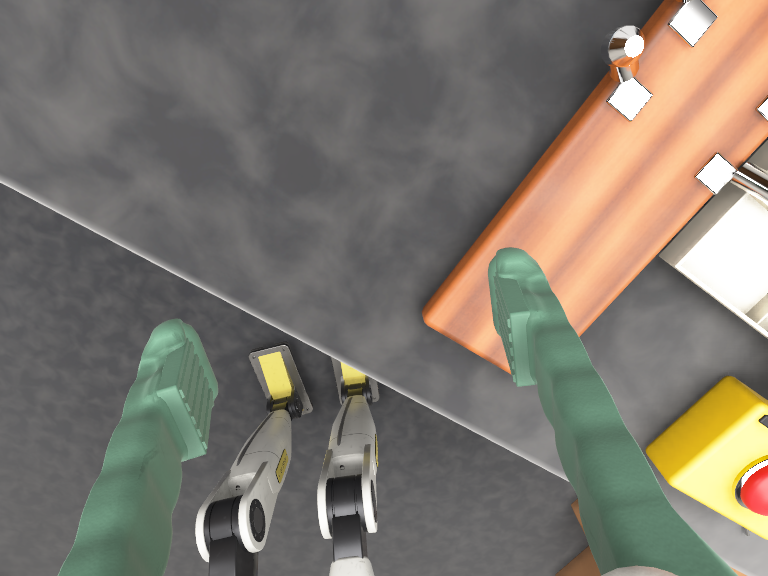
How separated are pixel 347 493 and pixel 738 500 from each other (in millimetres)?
543

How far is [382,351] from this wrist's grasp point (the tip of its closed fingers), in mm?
221

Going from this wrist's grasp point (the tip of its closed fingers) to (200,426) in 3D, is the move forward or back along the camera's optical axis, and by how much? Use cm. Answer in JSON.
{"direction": "back", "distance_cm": 3.0}

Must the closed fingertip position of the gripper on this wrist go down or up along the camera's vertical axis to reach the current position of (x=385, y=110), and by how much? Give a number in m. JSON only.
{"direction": "up", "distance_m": 0.127}

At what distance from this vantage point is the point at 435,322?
360mm

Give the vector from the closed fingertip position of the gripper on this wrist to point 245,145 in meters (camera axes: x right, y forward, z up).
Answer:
(-0.077, 0.145, 0.105)

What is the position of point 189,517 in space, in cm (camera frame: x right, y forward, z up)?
(-59.5, 152.1, -70.2)

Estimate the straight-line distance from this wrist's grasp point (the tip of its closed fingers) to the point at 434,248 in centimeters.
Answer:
19.4

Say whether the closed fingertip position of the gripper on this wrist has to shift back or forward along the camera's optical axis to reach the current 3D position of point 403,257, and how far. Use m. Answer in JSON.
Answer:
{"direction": "forward", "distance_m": 0.185}

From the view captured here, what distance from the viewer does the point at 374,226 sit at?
0.349m

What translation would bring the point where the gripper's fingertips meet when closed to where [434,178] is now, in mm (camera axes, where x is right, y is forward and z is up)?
(47, 161, 88)

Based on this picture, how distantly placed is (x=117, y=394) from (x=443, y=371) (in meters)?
1.204

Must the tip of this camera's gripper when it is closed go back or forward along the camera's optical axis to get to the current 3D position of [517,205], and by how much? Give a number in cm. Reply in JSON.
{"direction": "forward", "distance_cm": 15.2}

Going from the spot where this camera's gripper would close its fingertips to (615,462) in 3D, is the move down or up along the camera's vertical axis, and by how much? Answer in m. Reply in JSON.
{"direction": "down", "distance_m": 0.017}

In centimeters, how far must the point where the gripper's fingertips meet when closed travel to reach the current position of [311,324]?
20.8

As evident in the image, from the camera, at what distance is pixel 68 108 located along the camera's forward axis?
0.306 meters

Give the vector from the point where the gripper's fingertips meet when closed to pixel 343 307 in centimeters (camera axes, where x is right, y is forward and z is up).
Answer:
(-1.8, 19.9, -0.1)

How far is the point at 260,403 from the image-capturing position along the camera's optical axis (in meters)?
1.357

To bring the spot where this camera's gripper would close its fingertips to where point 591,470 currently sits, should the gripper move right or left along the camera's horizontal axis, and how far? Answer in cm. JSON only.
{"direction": "right", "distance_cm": 4.9}

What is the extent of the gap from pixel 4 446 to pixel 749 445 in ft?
5.512
